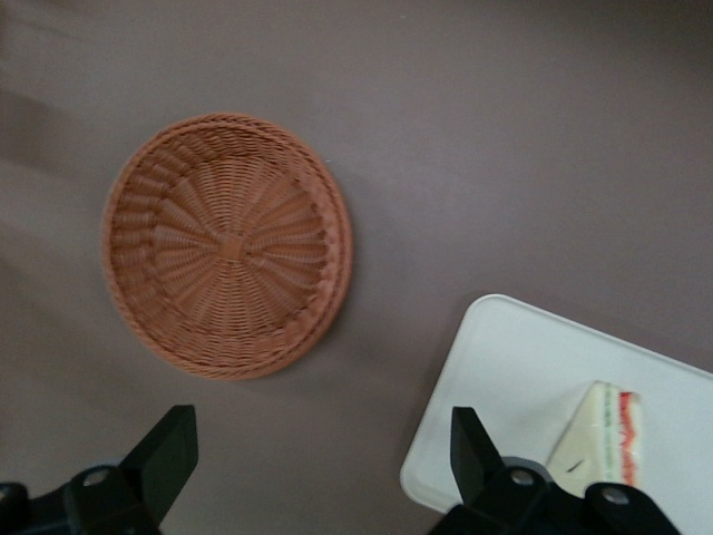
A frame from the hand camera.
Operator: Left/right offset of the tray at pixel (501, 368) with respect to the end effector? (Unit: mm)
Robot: 177 mm to the right
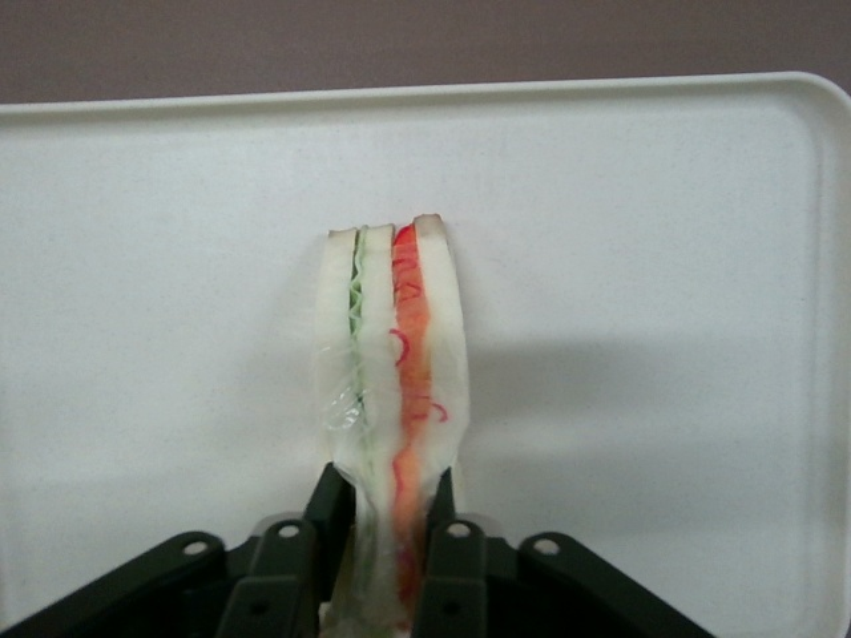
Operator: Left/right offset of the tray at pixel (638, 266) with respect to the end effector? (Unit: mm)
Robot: 100 mm to the right
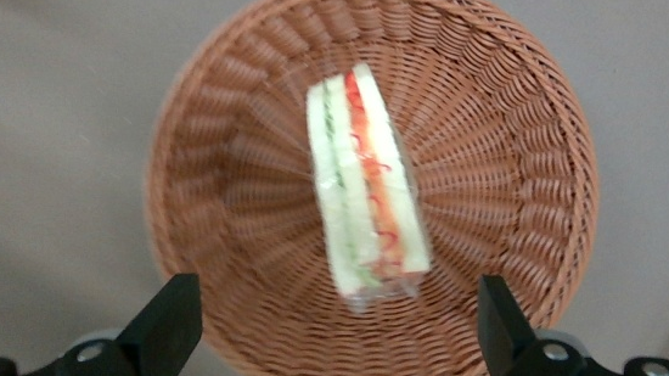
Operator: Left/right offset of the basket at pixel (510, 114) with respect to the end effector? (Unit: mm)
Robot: 108 mm to the right
